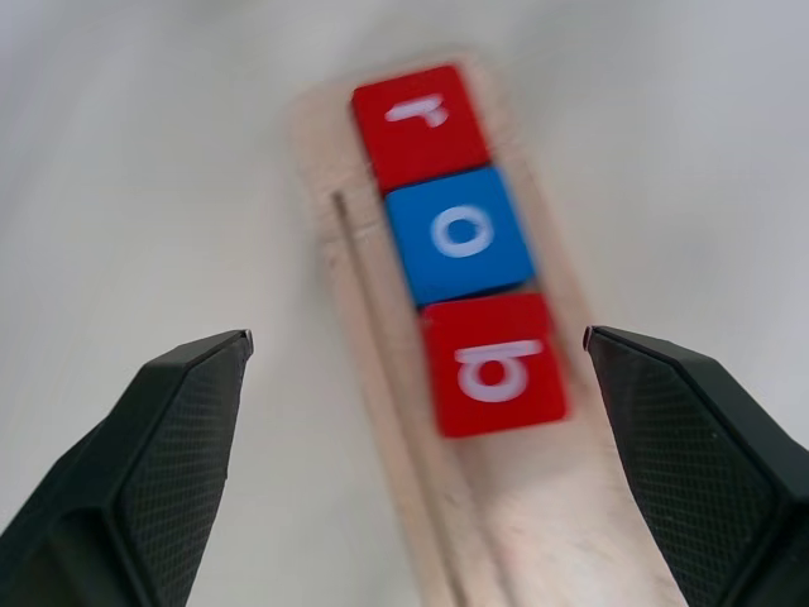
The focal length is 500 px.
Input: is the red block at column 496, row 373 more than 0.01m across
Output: yes
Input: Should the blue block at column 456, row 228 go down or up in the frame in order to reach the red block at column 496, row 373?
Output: down
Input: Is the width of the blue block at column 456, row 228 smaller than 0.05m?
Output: yes
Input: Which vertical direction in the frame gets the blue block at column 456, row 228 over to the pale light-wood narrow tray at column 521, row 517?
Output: down
